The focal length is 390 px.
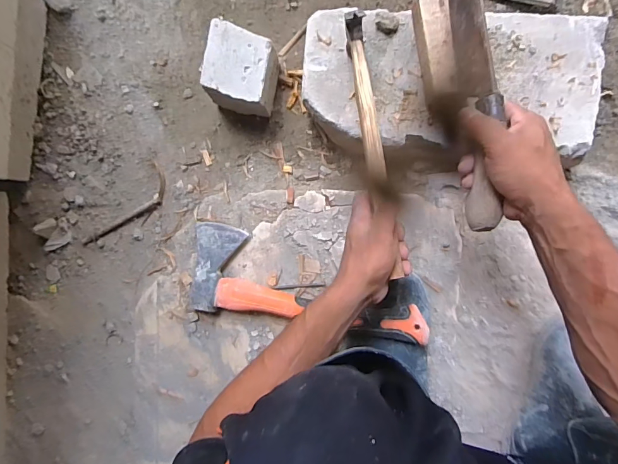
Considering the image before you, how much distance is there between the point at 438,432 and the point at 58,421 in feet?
2.46

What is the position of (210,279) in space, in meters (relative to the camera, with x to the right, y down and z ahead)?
(-0.161, 0.077, 0.637)

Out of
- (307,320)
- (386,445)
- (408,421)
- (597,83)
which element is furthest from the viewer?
(597,83)

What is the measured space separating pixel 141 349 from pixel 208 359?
0.13 m

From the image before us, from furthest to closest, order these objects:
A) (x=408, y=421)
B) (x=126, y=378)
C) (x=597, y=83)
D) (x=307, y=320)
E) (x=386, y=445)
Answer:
(x=126, y=378)
(x=597, y=83)
(x=307, y=320)
(x=408, y=421)
(x=386, y=445)

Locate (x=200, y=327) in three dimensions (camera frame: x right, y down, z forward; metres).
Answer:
(-0.185, 0.163, 0.668)

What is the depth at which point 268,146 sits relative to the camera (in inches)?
27.12

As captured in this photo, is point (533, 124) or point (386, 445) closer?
point (386, 445)

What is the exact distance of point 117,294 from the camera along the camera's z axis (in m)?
0.70

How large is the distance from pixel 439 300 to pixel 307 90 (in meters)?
0.38

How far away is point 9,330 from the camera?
714mm

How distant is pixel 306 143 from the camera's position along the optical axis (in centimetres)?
68.4

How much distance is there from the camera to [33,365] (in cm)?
71.2

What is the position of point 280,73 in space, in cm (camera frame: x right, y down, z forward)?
(-5.0, -27.8, 68.6)

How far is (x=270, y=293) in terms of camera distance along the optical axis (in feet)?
1.99

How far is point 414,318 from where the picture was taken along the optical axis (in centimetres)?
53.5

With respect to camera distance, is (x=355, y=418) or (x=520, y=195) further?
(x=520, y=195)

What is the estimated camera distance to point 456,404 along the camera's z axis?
2.003 feet

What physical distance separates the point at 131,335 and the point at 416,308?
493 millimetres

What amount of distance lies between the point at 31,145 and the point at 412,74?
679 millimetres

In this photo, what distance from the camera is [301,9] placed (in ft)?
2.23

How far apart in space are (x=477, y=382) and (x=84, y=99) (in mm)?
836

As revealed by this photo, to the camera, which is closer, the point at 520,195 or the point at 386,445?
the point at 386,445
